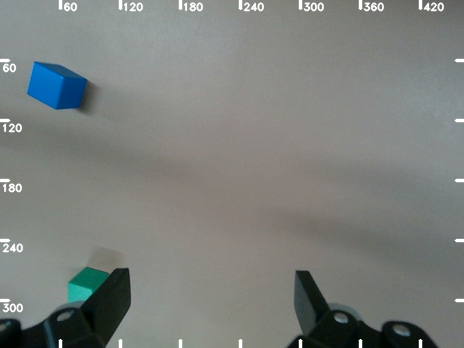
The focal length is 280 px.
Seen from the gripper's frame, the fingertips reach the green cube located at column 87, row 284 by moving 24.6 cm left, 17.2 cm down and 31.5 cm forward.
